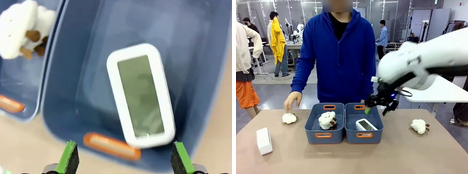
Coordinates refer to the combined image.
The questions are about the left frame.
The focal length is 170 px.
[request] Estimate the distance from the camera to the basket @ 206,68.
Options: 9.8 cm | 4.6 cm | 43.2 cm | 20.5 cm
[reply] 20.5 cm
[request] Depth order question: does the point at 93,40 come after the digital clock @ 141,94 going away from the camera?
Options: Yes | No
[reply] Yes
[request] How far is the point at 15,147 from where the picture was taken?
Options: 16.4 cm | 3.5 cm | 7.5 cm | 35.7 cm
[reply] 35.7 cm
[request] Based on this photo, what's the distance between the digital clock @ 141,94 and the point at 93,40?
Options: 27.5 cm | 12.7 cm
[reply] 12.7 cm
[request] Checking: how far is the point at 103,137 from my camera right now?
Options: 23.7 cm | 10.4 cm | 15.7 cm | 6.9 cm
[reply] 23.7 cm
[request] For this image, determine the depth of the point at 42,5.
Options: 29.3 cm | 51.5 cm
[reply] 29.3 cm
